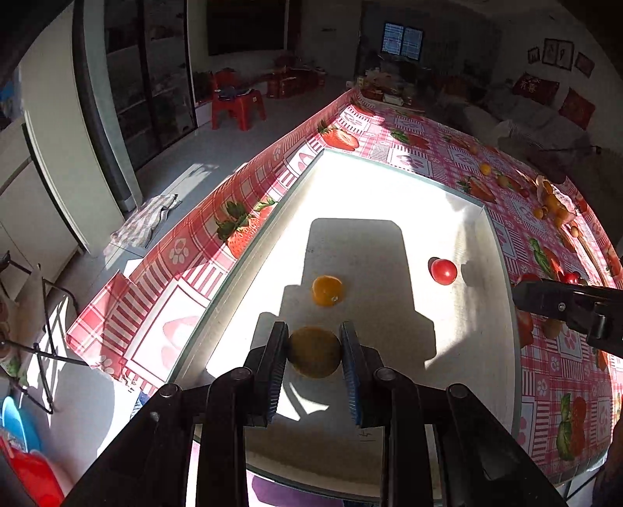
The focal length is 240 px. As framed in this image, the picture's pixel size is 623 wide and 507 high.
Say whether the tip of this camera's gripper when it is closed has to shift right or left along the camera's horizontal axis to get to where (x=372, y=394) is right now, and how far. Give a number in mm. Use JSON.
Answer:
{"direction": "right", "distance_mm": 20}

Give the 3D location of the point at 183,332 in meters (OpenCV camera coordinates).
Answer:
(-0.087, 0.044, 0.138)

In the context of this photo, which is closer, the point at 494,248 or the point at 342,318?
the point at 342,318

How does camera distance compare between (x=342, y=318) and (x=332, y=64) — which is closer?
(x=342, y=318)

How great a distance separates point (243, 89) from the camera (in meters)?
1.643

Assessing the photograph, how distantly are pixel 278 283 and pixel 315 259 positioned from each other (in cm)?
3.7

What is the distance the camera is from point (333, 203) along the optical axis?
240 mm

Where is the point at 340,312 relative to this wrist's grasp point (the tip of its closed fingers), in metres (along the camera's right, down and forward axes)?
(0.019, -0.003, 0.035)

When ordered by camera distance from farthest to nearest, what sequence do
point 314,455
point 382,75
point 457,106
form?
point 457,106, point 382,75, point 314,455

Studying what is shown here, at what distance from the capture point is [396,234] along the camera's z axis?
221 millimetres

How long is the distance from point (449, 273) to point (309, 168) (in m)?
0.164

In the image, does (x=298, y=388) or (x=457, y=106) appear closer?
(x=298, y=388)

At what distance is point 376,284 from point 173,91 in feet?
6.677

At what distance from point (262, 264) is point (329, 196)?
0.113m

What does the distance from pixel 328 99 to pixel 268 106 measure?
2.845ft

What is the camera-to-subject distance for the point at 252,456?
3.85 inches

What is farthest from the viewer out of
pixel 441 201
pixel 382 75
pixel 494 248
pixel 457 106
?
pixel 457 106

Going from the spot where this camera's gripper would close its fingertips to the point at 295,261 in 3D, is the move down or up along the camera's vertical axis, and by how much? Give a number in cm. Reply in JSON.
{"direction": "up", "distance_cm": 3.9}

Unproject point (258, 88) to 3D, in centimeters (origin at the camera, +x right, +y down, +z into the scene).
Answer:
(-67.2, -215.9, 228.1)

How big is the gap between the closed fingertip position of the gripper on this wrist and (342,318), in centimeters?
3.8

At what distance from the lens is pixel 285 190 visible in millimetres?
240

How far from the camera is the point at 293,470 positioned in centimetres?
9.6

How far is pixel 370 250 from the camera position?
8.04 inches

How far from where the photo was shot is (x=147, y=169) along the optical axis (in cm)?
129.3

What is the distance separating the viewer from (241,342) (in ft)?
0.480

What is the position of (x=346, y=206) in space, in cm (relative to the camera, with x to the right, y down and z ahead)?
(3.4, -6.2, 24.0)

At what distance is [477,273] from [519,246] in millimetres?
134
